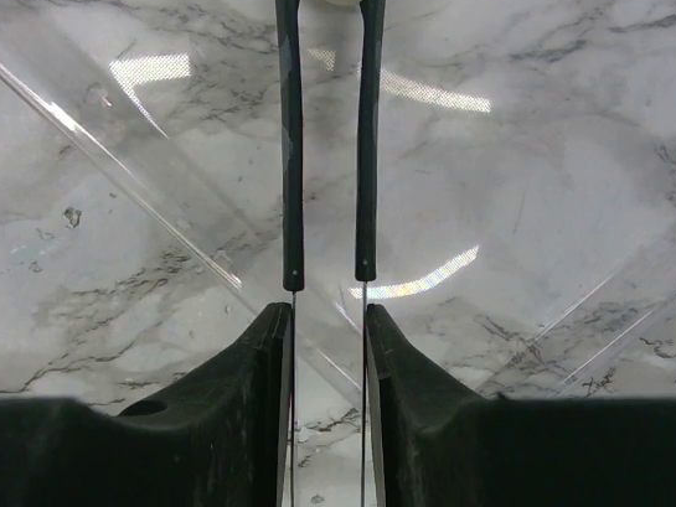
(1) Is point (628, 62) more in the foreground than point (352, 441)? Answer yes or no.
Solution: yes
